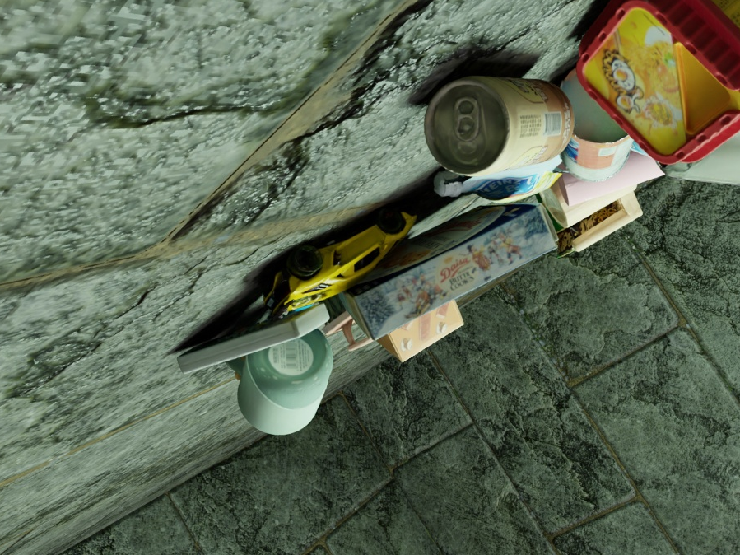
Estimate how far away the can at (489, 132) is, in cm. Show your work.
Edge pixels: (423, 125), (573, 125)
Real span across the line of sight ≈ 9.5 cm
Span in pixels = 573 - 423 = 150 px
Focal length ≈ 760 px
Depth = focal length · real span / span in pixels = 760 · 9.5 / 150 = 48.1 cm
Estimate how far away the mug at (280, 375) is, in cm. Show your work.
Edge pixels: (236, 397), (333, 361)
Real span across the line of sight ≈ 10.2 cm
Span in pixels = √((333 - 236)² + (397 - 361)²) = 103 px
Depth = focal length · real span / span in pixels = 760 · 10.2 / 103 = 75.3 cm
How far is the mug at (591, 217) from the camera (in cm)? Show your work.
Edge pixels: (549, 215), (634, 186)
Real span across the line of sight ≈ 11.7 cm
Span in pixels = √((634 - 549)² + (215 - 186)²) = 90 px
Depth = focal length · real span / span in pixels = 760 · 11.7 / 90 = 98.8 cm
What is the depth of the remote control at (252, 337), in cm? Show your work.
Edge pixels: (179, 367), (329, 313)
Real span across the line of sight ≈ 13.9 cm
Span in pixels = √((329 - 179)² + (367 - 313)²) = 159 px
Depth = focal length · real span / span in pixels = 760 · 13.9 / 159 = 66.4 cm
